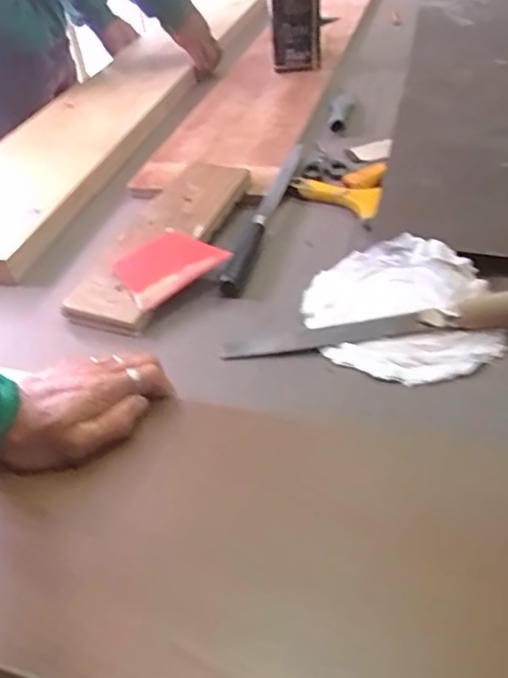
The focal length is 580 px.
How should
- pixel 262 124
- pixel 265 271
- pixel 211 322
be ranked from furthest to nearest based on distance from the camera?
pixel 262 124, pixel 265 271, pixel 211 322

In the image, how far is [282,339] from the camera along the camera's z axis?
528 millimetres

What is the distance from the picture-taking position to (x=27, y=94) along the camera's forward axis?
1007mm

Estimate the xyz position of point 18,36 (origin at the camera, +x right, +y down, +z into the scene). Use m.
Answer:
(-0.414, -0.530, 0.985)

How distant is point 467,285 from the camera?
0.531 meters

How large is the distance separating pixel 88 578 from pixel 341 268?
14.96 inches

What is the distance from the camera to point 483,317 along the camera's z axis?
0.511 meters

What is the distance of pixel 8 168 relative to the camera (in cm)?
103.1

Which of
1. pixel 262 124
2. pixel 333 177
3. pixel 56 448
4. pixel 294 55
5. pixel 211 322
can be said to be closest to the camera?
pixel 56 448

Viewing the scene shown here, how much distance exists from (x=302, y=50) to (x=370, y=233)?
55.9 cm

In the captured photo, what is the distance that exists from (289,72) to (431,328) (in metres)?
0.794

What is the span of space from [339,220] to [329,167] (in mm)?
140

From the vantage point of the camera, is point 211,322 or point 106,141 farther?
point 106,141

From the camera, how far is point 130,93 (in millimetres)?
1023

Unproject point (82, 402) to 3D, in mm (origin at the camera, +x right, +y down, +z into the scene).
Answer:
(-120, 44, 405)

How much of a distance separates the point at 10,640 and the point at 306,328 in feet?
1.089

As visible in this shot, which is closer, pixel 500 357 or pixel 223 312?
pixel 500 357

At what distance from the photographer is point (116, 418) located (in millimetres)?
412

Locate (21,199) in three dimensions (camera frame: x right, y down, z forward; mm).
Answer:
(-427, -256, 1047)

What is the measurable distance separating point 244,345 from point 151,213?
0.813 feet

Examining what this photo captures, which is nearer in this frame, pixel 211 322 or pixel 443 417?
pixel 443 417

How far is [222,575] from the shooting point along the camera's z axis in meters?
0.353

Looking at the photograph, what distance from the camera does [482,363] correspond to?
489 mm
